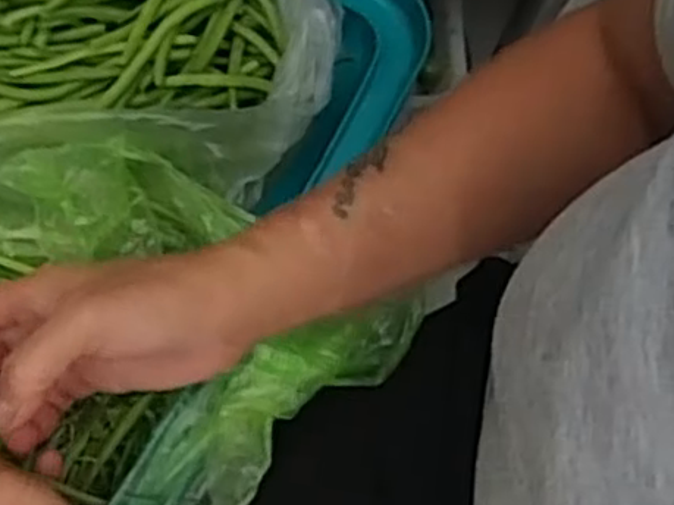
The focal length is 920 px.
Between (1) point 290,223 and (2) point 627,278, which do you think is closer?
(2) point 627,278

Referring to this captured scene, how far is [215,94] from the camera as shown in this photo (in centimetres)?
48.8

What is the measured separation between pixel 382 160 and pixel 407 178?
14 mm

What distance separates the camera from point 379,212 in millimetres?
389

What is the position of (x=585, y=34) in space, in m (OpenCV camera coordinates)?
(0.101, -0.089, 0.383)

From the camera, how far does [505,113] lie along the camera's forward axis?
39.0 centimetres

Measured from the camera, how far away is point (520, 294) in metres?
0.286

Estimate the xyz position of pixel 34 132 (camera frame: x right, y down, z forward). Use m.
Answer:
(-0.151, -0.059, 0.445)

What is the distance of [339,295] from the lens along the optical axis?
0.395 meters

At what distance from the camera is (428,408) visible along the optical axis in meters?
0.513

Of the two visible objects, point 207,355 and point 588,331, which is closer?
point 588,331

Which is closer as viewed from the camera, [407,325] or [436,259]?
[436,259]

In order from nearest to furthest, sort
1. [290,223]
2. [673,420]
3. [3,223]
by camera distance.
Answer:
[673,420] → [290,223] → [3,223]

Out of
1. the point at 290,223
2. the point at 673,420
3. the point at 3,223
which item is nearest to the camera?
the point at 673,420

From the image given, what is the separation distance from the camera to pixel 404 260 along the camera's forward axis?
0.400 m

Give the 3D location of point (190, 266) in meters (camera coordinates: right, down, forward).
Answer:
(-0.060, 0.006, 0.371)

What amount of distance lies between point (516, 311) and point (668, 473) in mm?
64

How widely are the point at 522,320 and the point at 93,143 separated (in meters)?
0.254

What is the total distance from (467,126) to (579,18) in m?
0.064

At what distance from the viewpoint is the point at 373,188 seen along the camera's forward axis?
0.389m

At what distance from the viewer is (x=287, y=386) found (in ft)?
1.397

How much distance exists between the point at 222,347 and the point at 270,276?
0.037 m

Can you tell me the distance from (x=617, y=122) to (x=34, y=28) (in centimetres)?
29.7
